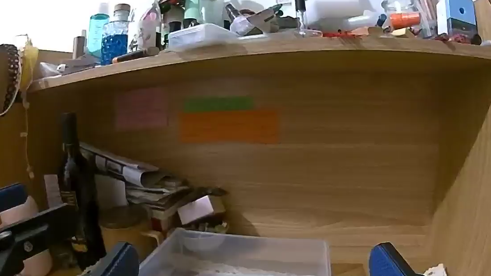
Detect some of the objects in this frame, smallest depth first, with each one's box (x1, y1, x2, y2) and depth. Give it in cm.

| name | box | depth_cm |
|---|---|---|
| clear plastic container | [167, 24, 238, 51] | 26.5 |
| blue liquid bottle | [101, 4, 130, 65] | 35.5 |
| blue liquid bottle | [87, 3, 109, 58] | 42.8 |

